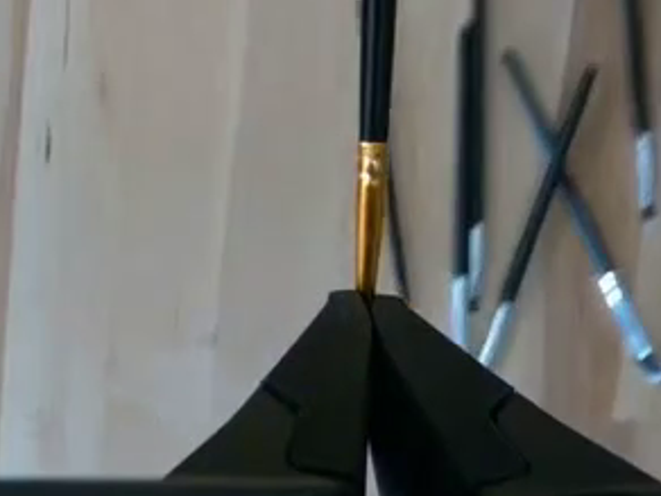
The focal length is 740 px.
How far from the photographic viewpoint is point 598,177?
0.313 metres

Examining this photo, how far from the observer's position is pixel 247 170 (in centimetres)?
30.2

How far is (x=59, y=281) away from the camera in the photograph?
0.304 m

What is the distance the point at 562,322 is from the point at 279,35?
171 millimetres

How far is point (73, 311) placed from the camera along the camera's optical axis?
1.003 feet

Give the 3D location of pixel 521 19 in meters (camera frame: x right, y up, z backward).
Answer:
(0.079, 0.094, -0.301)

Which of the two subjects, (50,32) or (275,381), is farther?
(50,32)

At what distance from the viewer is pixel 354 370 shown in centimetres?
8.0

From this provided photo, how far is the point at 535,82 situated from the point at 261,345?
0.159 meters

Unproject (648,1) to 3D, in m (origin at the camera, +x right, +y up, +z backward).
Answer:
(0.132, 0.102, -0.303)

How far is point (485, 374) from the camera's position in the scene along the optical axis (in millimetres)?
80

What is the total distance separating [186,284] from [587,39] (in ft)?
0.641

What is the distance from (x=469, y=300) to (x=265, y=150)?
106 mm

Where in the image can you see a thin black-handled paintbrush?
(374, 5)

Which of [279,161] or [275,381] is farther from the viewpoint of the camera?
[279,161]

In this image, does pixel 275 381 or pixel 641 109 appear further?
pixel 641 109

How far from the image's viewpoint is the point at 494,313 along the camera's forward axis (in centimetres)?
31.7

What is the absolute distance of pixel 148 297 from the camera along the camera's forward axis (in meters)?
0.307
